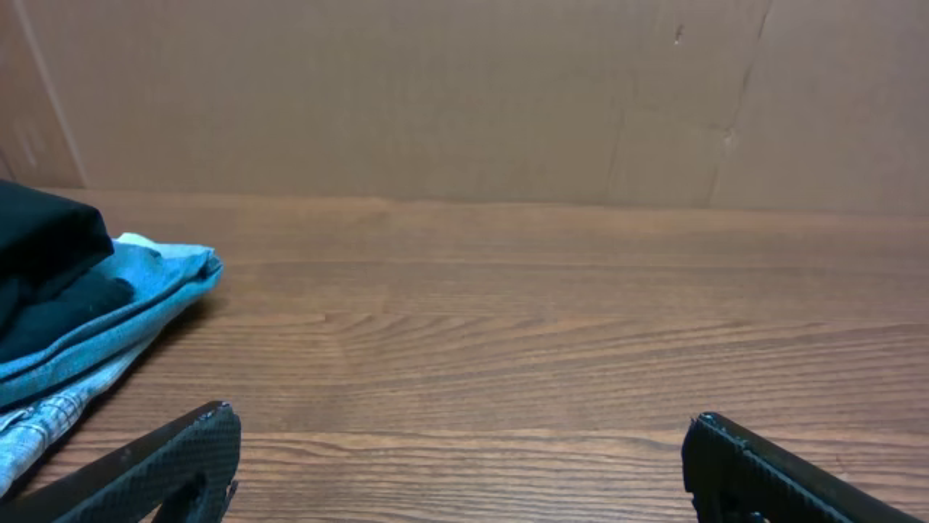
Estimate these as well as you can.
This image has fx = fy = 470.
Determine if the black cloth located at [97, 292] is positioned left of the end effector.
(1) Yes
(2) No
Answer: 1
What distance along the pointing axis separates the jaws from the black cloth located at [97, 292]?
(1) 18.8 cm
(2) 11.0 cm
Answer: 1
